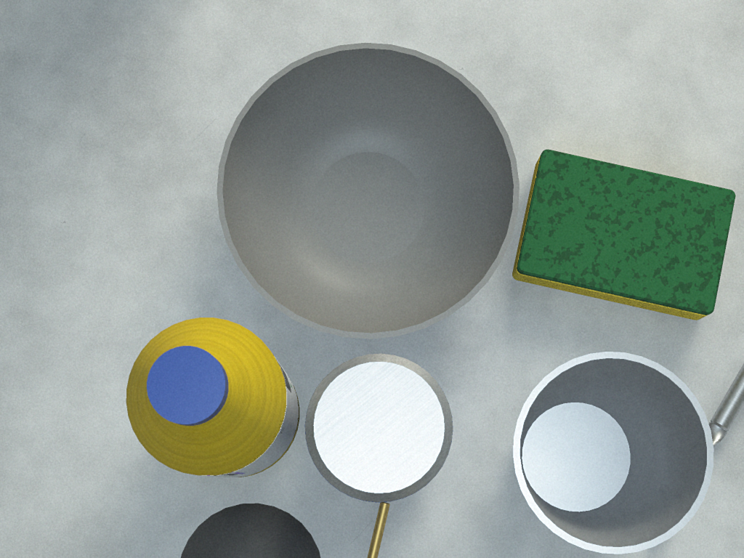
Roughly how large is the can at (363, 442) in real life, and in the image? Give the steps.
Actual size: about 6.5 cm
Opposite edges: (326, 480), (431, 375)
Size in the image = sqrt((431 - 326)^2 + (480 - 375)^2) = 148 px
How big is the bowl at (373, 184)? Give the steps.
Actual size: about 15.3 cm
Opposite edges: (262, 296), (473, 85)
Size in the image = sqrt((473 - 262)^2 + (296 - 85)^2) = 298 px
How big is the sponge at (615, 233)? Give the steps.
Actual size: about 10.6 cm
Opposite edges: (525, 213), (724, 257)
Size in the image = sqrt((724 - 525)^2 + (257 - 213)^2) = 204 px
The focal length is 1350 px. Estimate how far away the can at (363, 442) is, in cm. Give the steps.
Depth = focal length * actual size / size in the image = 1350 * 6.5 / 148 = 59.3 cm
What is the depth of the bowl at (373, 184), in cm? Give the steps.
Depth = focal length * actual size / size in the image = 1350 * 15.3 / 298 = 69.3 cm
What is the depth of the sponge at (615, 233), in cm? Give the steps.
Depth = focal length * actual size / size in the image = 1350 * 10.6 / 204 = 70.1 cm
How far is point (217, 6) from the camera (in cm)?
75.4
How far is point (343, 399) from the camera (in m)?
0.599
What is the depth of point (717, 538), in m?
0.711
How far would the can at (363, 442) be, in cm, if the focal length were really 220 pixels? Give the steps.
Depth = focal length * actual size / size in the image = 220 * 6.5 / 148 = 9.7 cm
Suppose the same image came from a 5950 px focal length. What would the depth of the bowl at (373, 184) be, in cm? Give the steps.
Depth = focal length * actual size / size in the image = 5950 * 15.3 / 298 = 305.5 cm
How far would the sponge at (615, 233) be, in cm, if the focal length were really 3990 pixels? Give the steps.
Depth = focal length * actual size / size in the image = 3990 * 10.6 / 204 = 207.3 cm
